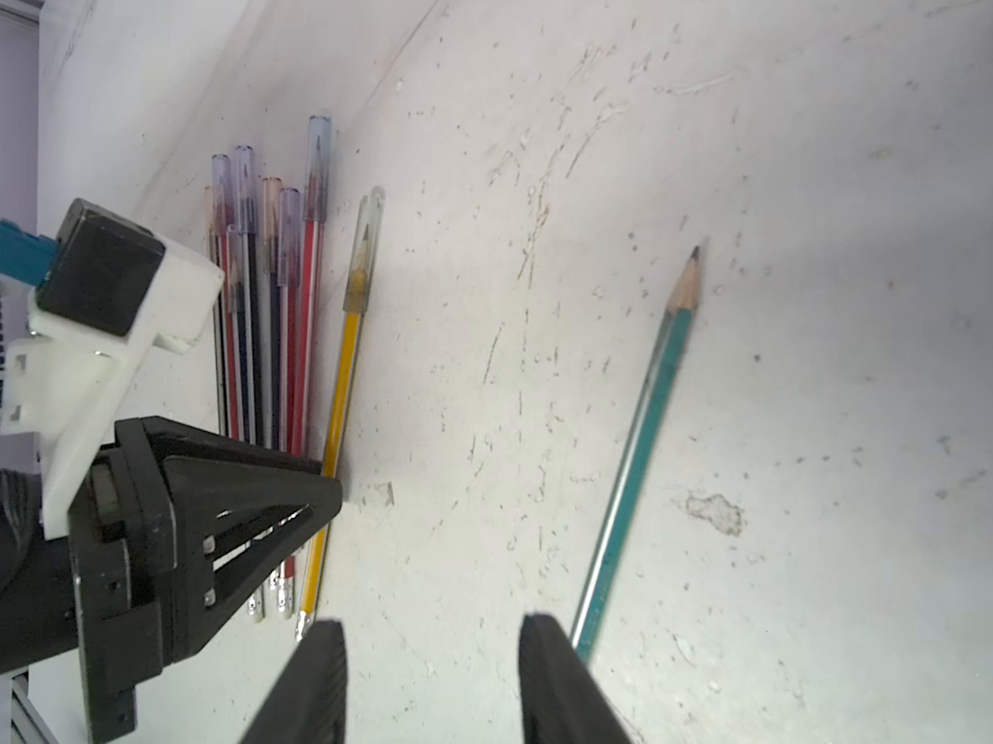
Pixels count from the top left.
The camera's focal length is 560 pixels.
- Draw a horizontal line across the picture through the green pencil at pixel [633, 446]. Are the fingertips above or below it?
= below
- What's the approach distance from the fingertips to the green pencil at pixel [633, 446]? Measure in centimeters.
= 7.1
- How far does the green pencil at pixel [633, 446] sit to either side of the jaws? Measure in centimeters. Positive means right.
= +6.0
